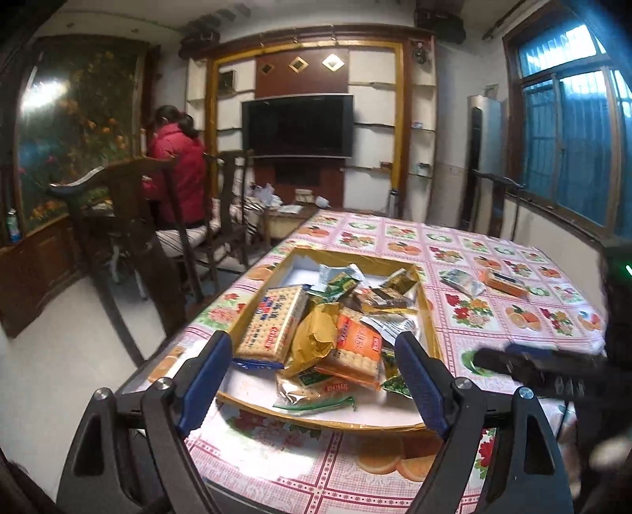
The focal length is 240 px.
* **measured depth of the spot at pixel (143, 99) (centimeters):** 201.4
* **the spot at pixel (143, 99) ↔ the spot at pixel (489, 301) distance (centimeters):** 379.9
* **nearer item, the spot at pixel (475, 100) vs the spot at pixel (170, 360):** spot at pixel (170, 360)
